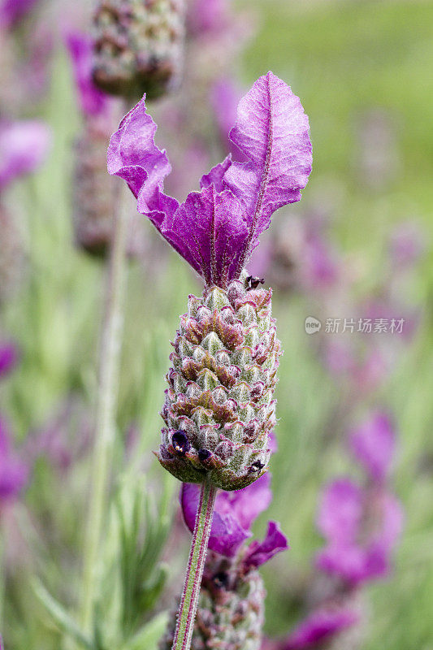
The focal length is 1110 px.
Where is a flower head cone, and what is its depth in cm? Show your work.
Pixel: (231, 296)
Opposite edges: (215, 485), (261, 79)
Size in the image = √((261 − 215)² + (485 − 79)²) = 409 px
True size ≈ 4.9 cm
Distance from the camera = focal length × true size ÷ size in the image = 1110 × 4.9 ÷ 409 = 13.3 cm
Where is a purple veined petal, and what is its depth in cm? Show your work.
Pixel: (268, 153)
Opposite edges: (242, 264), (276, 77)
Size in the image = √((276 − 242)² + (264 − 77)²) = 190 px
True size ≈ 2.3 cm
Distance from the camera = focal length × true size ÷ size in the image = 1110 × 2.3 ÷ 190 = 13.4 cm
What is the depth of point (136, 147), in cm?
13.3
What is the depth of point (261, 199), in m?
0.137
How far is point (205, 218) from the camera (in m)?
0.133
